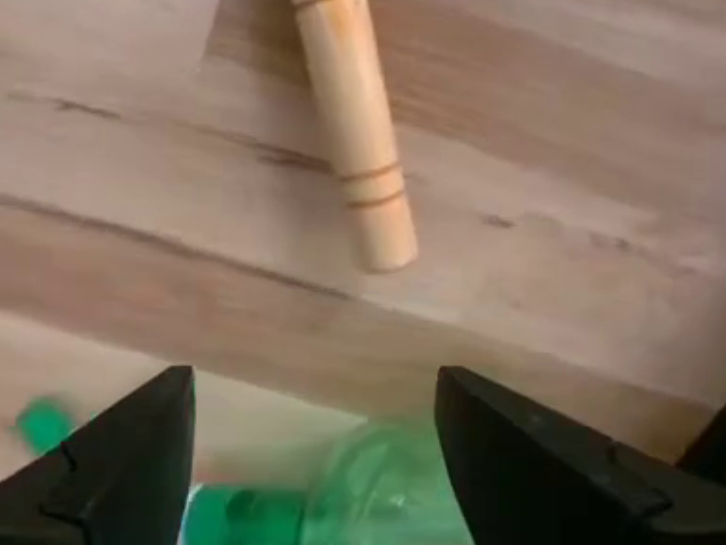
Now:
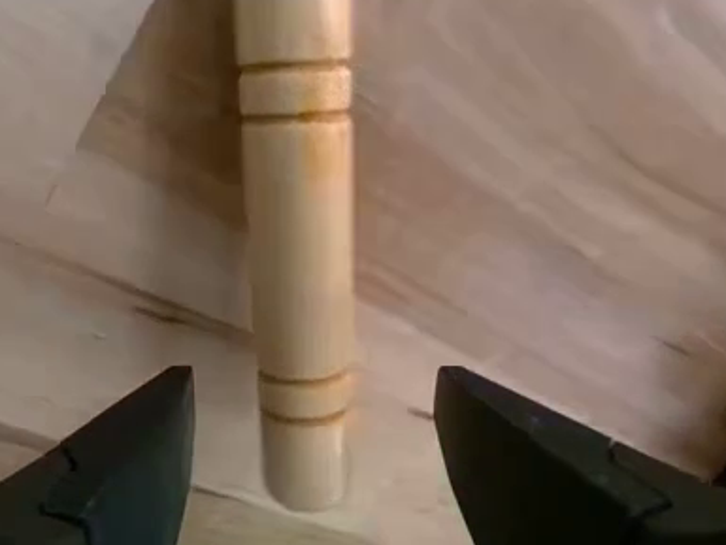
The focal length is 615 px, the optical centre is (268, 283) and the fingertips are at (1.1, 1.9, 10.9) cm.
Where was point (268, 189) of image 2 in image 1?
[316, 48]
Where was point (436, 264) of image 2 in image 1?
[479, 93]
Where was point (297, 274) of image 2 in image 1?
[342, 99]
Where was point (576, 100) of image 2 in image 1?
out of view
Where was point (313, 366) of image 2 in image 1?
[364, 163]
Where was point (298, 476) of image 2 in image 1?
[372, 247]
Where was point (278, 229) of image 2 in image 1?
[326, 72]
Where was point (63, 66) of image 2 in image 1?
[186, 4]
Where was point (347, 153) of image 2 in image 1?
[363, 16]
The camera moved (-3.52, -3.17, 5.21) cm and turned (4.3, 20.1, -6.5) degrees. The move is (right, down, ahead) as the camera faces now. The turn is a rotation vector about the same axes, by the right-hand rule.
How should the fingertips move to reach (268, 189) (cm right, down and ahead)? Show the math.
Match in image 1: (316, 48)
Lens distortion: small
With the camera's turn undone = (316, 48) rotated by (-4.3, -20.1, 6.5) degrees = (122, 89)
Disparity in x = 122 - 268 = -146 px
Pixels from centre = 122 - 268 = -146 px
Depth = (focal length * move right - pixels from centre * move ahead) / disparity = (615 * (-3.52) - (-146) * 5.21) / (-146) = (-2164.8 - (-760.66)) / (-146) = -1404.14 / (-146) = 9.6 cm
Right of the camera = (x - centre x) * depth / focal length = (268 - 268) * 9.6 / 615 = 0.0 cm
Down from the camera = (y - centre y) * depth / focal length = (189 - 283) * 9.6 / 615 = -1.5 cm
From the fingertips = (right, down, depth) - fingertips = (0.0, -1.5, 9.6) - (1.1, 1.9, 10.9) = (-1.1, -3.4, -1.3) cm
If I closed now, would that point be between the fingertips? no
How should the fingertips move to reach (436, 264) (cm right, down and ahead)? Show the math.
Match in image 1: (479, 93)
Lens distortion: small
With the camera's turn undone = (479, 93) rotated by (-4.3, -20.1, 6.5) degrees = (270, 164)
Disparity in x = 270 - 436 = -166 px
Pixels from centre = 270 - 268 = 2 px
Depth = (focal length * move right - pixels from centre * move ahead) / disparity = (615 * (-3.52) - 2 * 5.21) / (-166) = (-2164.8 - 10.42) / (-166) = -2175.22 / (-166) = 13.1 cm
Right of the camera = (x - centre x) * depth / focal length = (436 - 268) * 13.1 / 615 = 3.6 cm
Down from the camera = (y - centre y) * depth / focal length = (264 - 283) * 13.1 / 615 = -0.4 cm
From the fingertips = (right, down, depth) - fingertips = (3.6, -0.4, 13.1) - (1.1, 1.9, 10.9) = (2.5, -2.3, 2.2) cm
If I closed now, would that point be between the fingertips? no
